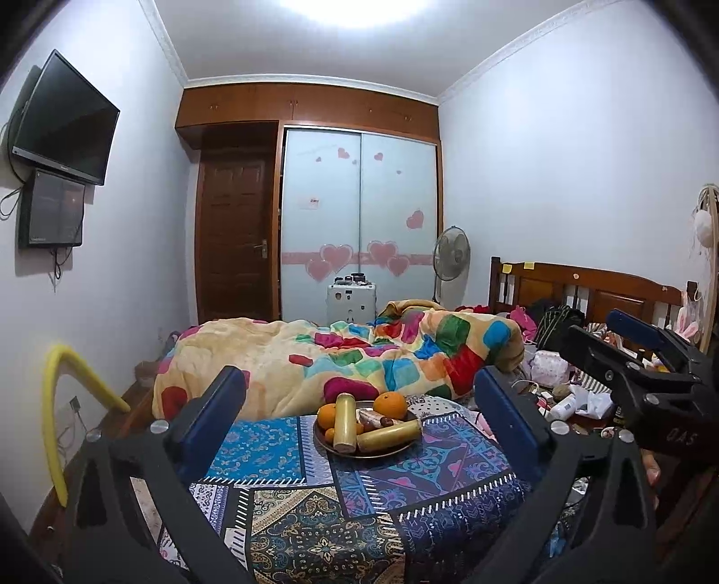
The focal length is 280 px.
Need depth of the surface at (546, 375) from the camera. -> ~2.9 feet
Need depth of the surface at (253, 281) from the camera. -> ~8.9 feet
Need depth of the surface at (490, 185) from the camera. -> ~5.9 feet
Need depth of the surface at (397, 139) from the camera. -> ~7.6 feet
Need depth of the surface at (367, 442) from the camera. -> ~1.3 feet
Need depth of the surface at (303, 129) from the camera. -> ~6.9 feet
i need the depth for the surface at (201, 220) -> ~8.2 feet
